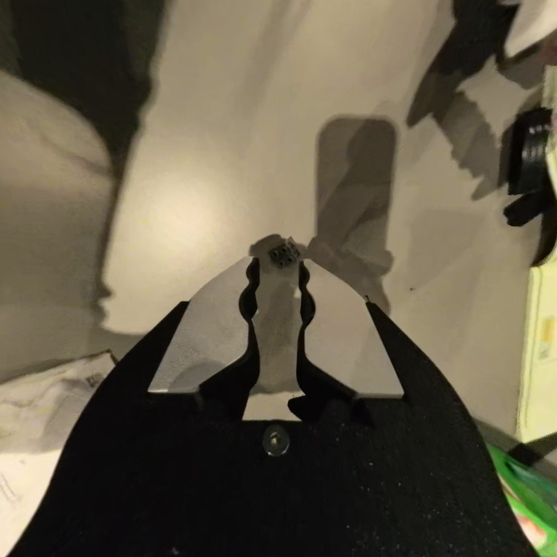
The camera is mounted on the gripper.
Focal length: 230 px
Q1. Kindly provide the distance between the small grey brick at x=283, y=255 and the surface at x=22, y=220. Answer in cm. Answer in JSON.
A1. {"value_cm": 17.2}

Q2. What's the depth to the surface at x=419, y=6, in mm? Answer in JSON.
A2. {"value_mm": 130}

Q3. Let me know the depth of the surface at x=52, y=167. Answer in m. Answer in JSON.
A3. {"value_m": 0.143}

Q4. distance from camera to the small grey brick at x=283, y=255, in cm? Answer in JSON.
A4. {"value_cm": 16.9}

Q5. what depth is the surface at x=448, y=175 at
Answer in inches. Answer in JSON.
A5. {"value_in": 6.3}

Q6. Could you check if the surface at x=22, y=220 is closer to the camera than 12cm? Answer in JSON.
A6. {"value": false}

